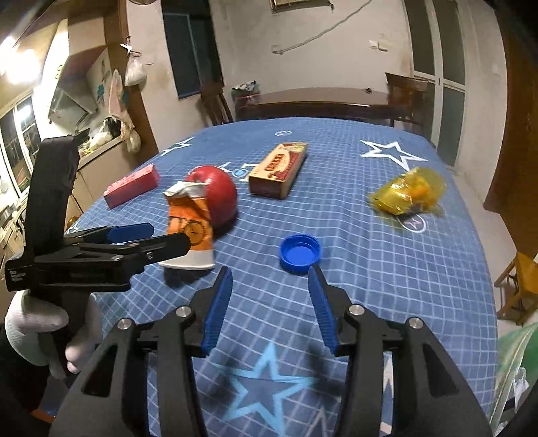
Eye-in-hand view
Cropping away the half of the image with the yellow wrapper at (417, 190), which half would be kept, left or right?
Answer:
left
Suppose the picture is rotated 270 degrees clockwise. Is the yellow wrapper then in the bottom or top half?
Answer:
top
